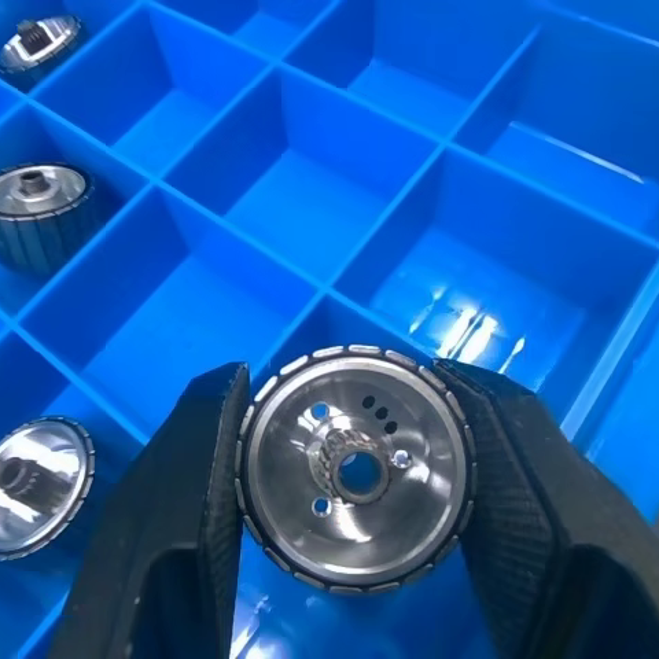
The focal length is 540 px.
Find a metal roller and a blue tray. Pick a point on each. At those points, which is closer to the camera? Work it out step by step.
Metal roller: pixel (346, 488), depth ≈ 8.8 cm
Blue tray: pixel (475, 181), depth ≈ 13.8 cm
Comparison: 8.8 < 13.8
Closer: metal roller
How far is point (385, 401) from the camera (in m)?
0.091
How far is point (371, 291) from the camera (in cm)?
15.0
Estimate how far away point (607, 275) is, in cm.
13.2
